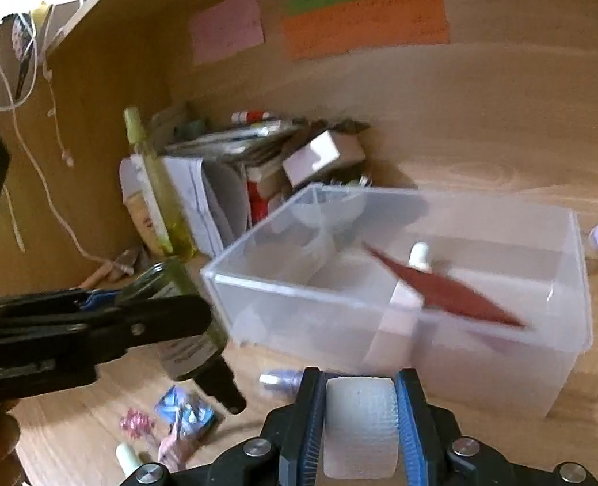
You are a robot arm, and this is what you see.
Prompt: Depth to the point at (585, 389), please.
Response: 16.4 cm

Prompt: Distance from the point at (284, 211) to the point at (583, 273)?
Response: 25.1 cm

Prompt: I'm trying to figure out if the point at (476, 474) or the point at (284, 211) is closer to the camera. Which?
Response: the point at (476, 474)

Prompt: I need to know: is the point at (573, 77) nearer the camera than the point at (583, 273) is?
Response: no

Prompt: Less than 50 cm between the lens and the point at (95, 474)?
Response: yes

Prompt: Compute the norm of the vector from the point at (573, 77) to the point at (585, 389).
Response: 29.5 cm

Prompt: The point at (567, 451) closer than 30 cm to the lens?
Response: yes

